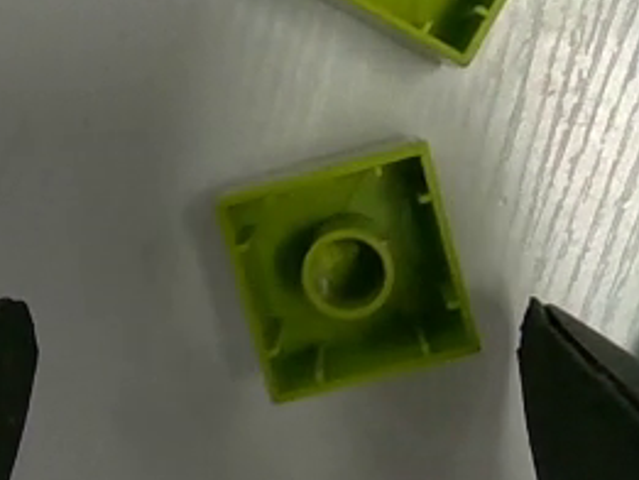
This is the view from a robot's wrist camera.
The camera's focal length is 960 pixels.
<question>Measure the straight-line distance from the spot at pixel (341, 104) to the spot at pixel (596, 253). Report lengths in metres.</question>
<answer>0.049 meters</answer>
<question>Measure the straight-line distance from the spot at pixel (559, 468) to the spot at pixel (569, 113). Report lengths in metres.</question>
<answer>0.058 meters</answer>
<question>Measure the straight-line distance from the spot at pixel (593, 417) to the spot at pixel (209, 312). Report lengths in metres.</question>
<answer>0.071 meters</answer>
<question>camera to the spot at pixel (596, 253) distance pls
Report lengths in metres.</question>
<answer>0.159 meters</answer>
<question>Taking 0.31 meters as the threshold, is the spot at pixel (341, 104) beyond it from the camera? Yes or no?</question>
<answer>no</answer>
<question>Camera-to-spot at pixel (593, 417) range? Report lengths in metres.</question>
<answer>0.113 meters</answer>
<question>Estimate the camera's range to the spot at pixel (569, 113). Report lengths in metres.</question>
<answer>0.155 meters</answer>
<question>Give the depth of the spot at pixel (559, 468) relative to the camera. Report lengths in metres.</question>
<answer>0.128 meters</answer>
